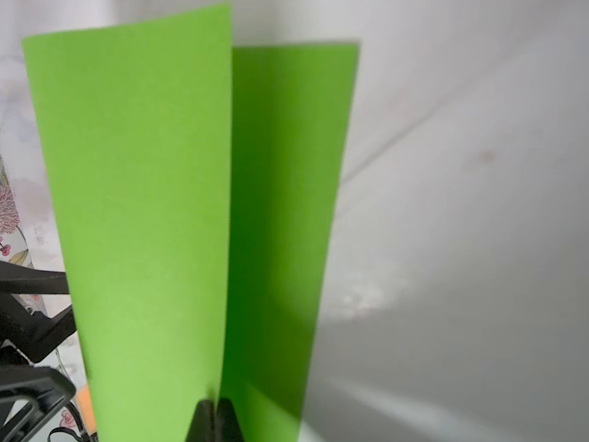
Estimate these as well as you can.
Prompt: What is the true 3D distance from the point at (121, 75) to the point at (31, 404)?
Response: Approximately 118 mm.

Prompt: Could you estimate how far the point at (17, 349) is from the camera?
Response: 155 mm from the camera.

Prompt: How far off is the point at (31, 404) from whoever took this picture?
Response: 104 mm from the camera.

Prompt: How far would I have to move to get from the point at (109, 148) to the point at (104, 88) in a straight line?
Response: I get 13 mm.

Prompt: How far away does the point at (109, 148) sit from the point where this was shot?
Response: Roughly 73 mm from the viewpoint.

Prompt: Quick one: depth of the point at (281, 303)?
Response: Close to 82 mm.

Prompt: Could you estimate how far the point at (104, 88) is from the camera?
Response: Roughly 68 mm from the viewpoint.

